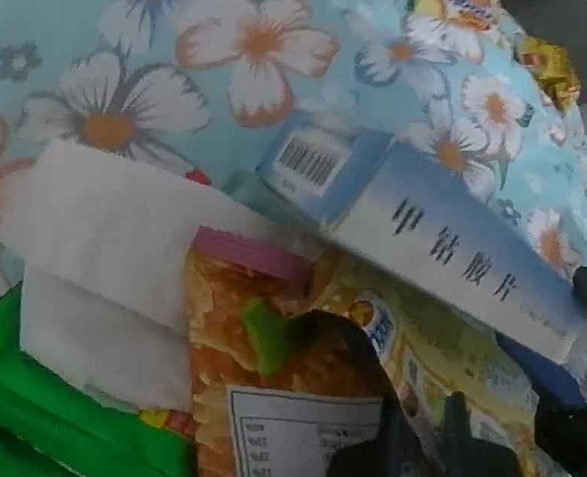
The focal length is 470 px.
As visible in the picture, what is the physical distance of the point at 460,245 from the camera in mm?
133

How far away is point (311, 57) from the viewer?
217mm

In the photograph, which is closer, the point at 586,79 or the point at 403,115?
the point at 403,115

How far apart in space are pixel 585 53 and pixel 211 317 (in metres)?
1.218

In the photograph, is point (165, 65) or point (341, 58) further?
point (341, 58)

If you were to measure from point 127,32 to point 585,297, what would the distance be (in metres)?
0.224

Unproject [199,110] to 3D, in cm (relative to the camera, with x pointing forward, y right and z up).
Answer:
(18.5, -4.0, 5.2)

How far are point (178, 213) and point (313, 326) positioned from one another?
0.189ft

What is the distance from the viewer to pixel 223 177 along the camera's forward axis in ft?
0.603

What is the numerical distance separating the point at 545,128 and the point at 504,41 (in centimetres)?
7.6

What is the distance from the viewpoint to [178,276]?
144mm

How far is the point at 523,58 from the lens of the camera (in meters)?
0.321

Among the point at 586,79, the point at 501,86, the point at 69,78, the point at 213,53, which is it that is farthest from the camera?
the point at 586,79

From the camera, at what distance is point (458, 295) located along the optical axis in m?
0.137

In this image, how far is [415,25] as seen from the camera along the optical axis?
10.16 inches

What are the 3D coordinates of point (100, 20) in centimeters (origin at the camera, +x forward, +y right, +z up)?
(17.2, -8.7, 9.2)

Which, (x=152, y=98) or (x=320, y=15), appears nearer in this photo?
(x=152, y=98)

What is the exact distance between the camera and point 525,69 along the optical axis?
0.307 m

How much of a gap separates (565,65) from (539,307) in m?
0.282

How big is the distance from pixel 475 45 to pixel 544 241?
0.139 metres

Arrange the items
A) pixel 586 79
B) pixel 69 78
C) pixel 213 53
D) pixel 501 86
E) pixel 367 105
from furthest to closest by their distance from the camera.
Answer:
pixel 586 79 → pixel 501 86 → pixel 367 105 → pixel 213 53 → pixel 69 78

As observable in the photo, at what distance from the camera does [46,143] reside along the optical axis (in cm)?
15.2

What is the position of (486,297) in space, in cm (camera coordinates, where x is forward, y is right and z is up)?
(14.0, 6.2, -1.9)
